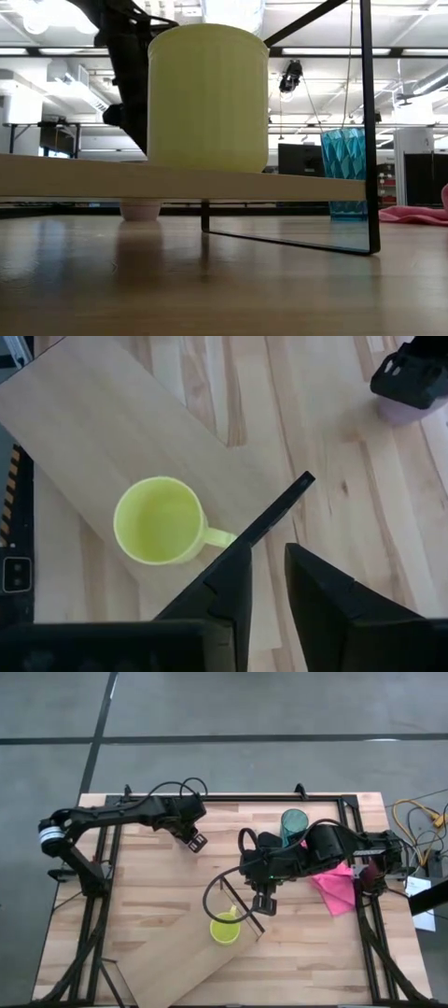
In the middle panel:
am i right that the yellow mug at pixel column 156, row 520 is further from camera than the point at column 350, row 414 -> no
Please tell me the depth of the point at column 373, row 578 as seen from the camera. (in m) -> 0.401
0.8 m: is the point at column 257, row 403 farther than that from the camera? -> no
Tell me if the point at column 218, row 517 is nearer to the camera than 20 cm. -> no
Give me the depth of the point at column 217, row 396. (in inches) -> 18.7
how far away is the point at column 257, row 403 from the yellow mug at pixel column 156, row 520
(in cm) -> 23.9
